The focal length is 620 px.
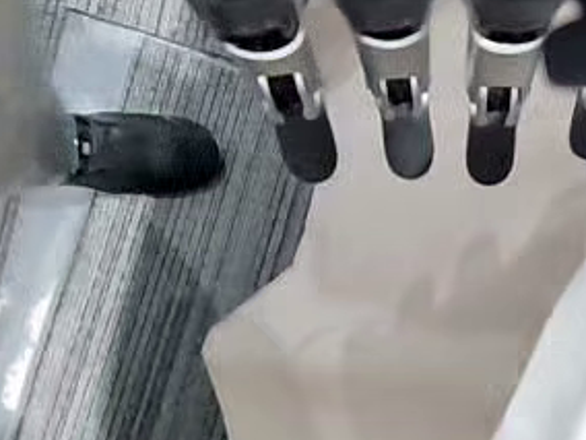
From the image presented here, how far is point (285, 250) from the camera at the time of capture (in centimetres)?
58.9

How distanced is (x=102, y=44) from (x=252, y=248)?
0.208 m

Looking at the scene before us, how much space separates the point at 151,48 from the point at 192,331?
0.244 meters

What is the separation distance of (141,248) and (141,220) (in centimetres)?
2.5

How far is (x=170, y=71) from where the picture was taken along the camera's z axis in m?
0.565

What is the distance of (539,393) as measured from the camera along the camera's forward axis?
0.144 meters

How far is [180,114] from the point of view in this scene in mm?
568

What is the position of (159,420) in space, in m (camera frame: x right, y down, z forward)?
(-0.110, 0.173, 0.588)

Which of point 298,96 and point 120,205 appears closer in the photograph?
point 298,96

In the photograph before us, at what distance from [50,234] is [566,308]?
497mm

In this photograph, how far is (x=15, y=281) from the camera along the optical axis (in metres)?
0.575

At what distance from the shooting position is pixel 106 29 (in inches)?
21.91

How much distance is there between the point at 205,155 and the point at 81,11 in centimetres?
14.8

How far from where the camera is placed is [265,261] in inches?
23.10

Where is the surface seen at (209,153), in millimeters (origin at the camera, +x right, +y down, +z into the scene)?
(-68, -57, 565)

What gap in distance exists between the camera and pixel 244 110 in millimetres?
575

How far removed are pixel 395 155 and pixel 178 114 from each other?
42.0 centimetres

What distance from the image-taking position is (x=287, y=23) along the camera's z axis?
121 millimetres

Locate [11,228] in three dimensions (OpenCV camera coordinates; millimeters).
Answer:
(-219, 6, 570)
